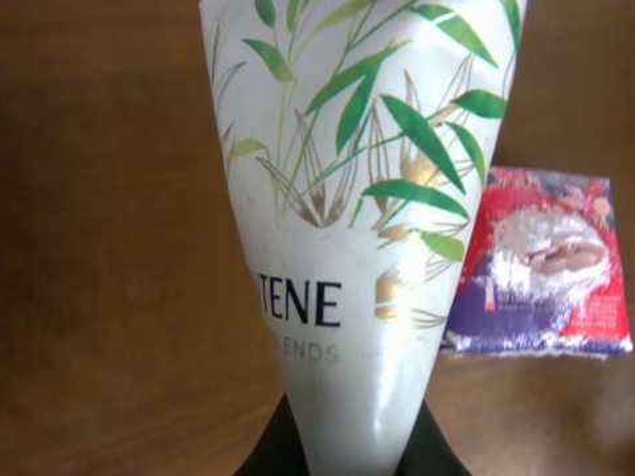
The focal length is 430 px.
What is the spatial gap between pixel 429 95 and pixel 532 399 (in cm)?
32.7

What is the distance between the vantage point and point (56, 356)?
0.945 feet

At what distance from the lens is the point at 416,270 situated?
0.061m

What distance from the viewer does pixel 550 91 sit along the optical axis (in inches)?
14.69

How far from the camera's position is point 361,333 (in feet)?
0.197

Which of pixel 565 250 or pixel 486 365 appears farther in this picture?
pixel 486 365

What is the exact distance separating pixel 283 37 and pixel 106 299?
0.281 m

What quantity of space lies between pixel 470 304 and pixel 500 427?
112 millimetres

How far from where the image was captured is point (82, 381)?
28.6cm

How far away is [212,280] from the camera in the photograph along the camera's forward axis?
0.308 metres

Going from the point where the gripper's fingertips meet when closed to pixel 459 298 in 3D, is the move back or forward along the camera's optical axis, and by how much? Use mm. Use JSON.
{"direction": "forward", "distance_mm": 175}

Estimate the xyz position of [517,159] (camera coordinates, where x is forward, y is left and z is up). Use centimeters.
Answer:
(35.5, -17.2, 6.8)

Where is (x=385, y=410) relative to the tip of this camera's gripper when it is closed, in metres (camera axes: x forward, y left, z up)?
(-0.035, -0.002, 0.009)

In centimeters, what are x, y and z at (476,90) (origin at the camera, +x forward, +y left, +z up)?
(6.2, -2.4, 2.2)

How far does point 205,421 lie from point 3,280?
15.9 cm

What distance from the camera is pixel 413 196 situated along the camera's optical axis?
0.197 feet

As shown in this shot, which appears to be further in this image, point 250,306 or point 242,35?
point 250,306

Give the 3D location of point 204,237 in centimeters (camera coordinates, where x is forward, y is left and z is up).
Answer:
(31.4, 7.9, 0.1)

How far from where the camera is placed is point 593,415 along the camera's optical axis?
1.032 ft

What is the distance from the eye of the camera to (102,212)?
1.018 ft

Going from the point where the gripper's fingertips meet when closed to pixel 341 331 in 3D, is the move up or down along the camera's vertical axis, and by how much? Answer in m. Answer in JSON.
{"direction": "up", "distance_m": 0.021}

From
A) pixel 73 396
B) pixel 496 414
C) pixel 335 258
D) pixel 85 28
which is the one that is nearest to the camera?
pixel 335 258

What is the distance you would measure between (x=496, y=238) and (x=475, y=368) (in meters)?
0.107

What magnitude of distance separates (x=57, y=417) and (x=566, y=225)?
34.8 cm

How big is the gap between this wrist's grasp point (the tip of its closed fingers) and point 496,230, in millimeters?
211

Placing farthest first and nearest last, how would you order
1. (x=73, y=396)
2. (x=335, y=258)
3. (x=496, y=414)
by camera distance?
(x=496, y=414) → (x=73, y=396) → (x=335, y=258)

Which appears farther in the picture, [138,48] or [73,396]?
[138,48]
